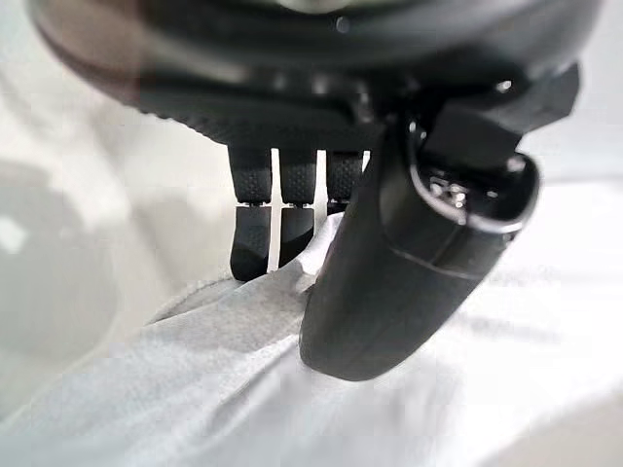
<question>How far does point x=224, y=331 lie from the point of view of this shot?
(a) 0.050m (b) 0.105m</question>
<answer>(b)</answer>
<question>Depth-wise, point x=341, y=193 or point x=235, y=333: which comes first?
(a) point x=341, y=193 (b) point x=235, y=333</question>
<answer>(b)</answer>
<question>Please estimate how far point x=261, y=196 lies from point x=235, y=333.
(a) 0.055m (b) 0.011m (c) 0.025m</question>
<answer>(a)</answer>
